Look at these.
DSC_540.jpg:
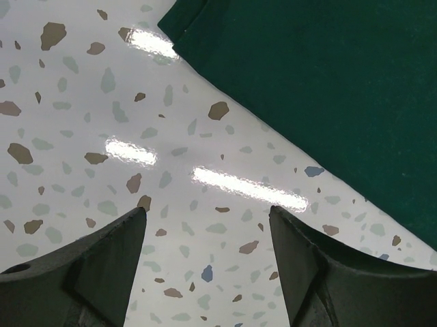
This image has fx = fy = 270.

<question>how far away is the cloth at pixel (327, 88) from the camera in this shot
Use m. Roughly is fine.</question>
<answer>Approximately 0.23 metres.</answer>
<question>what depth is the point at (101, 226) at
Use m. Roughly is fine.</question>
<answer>Approximately 0.25 metres.</answer>
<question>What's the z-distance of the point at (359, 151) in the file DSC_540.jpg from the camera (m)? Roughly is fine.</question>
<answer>Approximately 0.25 metres.</answer>
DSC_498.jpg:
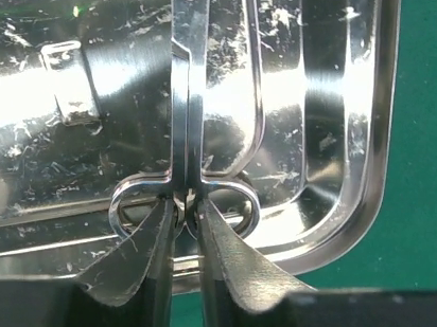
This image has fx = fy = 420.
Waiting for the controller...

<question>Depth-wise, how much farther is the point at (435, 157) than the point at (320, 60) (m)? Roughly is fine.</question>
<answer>Approximately 0.02 metres.</answer>
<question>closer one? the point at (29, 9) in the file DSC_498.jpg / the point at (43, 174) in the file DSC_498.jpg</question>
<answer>The point at (29, 9) in the file DSC_498.jpg.</answer>
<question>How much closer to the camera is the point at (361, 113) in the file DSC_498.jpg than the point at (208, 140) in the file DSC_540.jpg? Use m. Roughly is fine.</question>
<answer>0.10 metres.</answer>
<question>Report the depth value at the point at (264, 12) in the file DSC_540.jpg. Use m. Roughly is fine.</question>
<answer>Approximately 0.21 metres.</answer>
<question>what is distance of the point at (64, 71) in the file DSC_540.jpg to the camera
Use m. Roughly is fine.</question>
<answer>Approximately 0.21 metres.</answer>
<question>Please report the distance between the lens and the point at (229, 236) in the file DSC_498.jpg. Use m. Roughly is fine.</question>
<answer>Approximately 0.11 metres.</answer>
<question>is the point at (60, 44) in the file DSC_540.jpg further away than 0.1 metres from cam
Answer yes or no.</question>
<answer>Yes.</answer>
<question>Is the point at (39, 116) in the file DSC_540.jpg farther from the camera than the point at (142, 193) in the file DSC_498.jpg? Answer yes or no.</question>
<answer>Yes.</answer>
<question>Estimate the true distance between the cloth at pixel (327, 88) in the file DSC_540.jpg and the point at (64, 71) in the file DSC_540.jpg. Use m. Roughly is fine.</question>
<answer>Approximately 0.22 metres.</answer>
